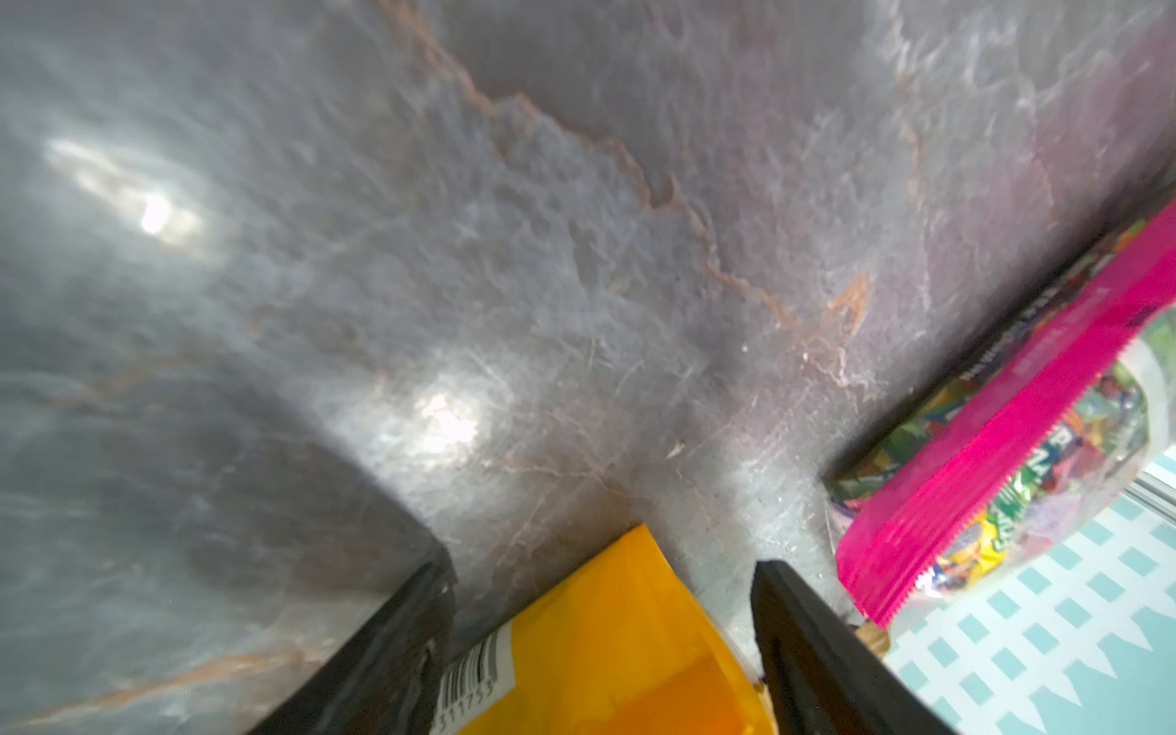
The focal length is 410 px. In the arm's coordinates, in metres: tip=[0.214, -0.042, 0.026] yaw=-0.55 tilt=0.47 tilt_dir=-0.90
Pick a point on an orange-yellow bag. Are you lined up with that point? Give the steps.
Orange-yellow bag: at (614, 659)
Spot straight below the gripper: (566, 524)
Offset right in the picture ≈ -0.001 m
Offset up in the picture ≈ -0.008 m
Picture right, in the arm's axes = (cos(yaw), sin(yaw)) = (cos(-0.55), sin(-0.55)) = (0.853, -0.523)
Picture up, in the arm's axes = (-sin(yaw), cos(yaw)) = (0.523, 0.853)
Move = offset right × picture right + offset up × picture up = -0.001 × (0.853, -0.523) + (-0.008) × (0.523, 0.853) = (-0.005, -0.006) m
Goal = tip + move = (0.214, -0.042) + (-0.005, -0.006) = (0.209, -0.048) m
Length of the move = √((-0.005)² + (-0.006)²) = 0.008 m
Lined up (within 0.02 m)? 0.008 < 0.02, so yes
